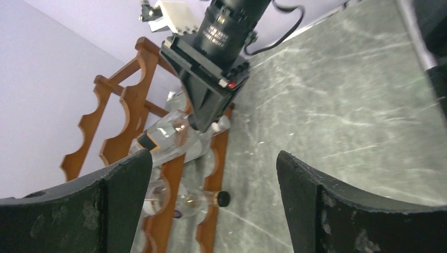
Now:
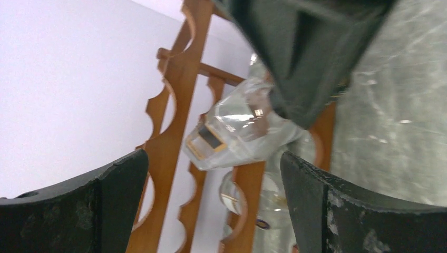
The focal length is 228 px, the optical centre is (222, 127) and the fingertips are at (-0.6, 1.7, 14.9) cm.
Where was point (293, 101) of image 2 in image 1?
[200, 119]
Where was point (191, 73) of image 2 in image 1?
[141, 98]
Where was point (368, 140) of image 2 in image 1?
[244, 154]
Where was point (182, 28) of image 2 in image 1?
[128, 65]
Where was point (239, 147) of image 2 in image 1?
[168, 148]
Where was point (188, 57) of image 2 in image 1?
[140, 87]
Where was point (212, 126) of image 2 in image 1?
[152, 135]
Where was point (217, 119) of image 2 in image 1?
[157, 129]
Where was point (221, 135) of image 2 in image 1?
[157, 140]
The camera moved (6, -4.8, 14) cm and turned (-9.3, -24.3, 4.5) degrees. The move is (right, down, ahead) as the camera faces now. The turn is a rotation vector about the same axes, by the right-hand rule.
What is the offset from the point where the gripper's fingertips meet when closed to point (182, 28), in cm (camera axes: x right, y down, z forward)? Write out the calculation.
In image 1: (128, 65)
Lens distortion: small
Corrected for the turn = (128, 65) rotated by (9.3, 24.3, -4.5) degrees = (222, 33)
Disparity in x = 222 - 182 = 40 px
Pixels from centre = 222 - 222 = 0 px
Depth = (focal length * move right - pixels from centre * move ahead) / disparity = (228 * 6 - 0 * 14) / 40 = (1368 - 0) / 40 = 1368 / 40 = 34.2 cm
Right of the camera: about -6.1 cm
Down from the camera: about -15.1 cm
From the fingertips = (right, down, depth) - fingertips = (-6.1, -15.1, 34.2) - (-0.6, 1.7, 14.9) = (-5.5, -16.8, 19.3) cm
Is that point where the fingertips would close? no
